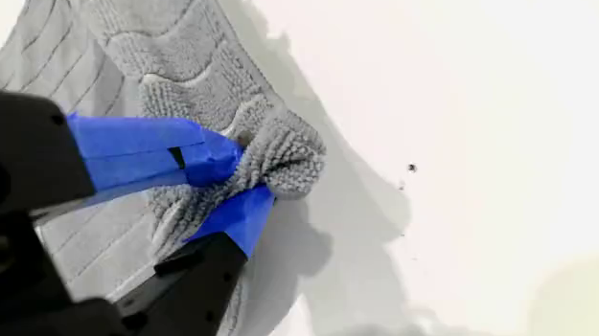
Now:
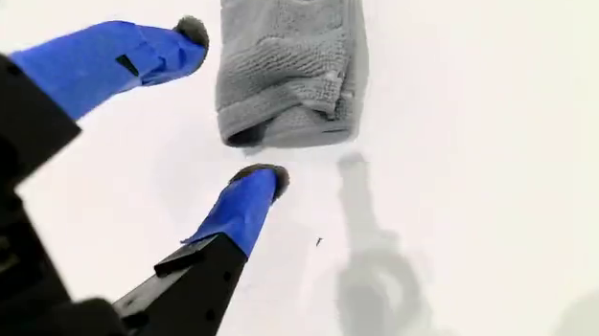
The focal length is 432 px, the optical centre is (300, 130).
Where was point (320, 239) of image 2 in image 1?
out of view
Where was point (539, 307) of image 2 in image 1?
out of view
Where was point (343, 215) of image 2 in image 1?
out of view
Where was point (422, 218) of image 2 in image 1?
out of view
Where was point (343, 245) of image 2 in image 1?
out of view
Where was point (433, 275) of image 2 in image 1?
out of view
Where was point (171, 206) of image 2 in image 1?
out of view
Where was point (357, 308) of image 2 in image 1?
out of view
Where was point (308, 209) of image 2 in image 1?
out of view
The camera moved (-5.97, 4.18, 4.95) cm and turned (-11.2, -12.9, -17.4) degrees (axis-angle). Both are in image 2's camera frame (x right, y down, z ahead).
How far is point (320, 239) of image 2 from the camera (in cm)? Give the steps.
In image 1: out of view, so can't triangulate
Depth by eye ≈ 22.9 cm
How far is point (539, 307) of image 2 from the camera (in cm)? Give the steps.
In image 1: out of view, so can't triangulate
Depth by eye ≈ 16.3 cm
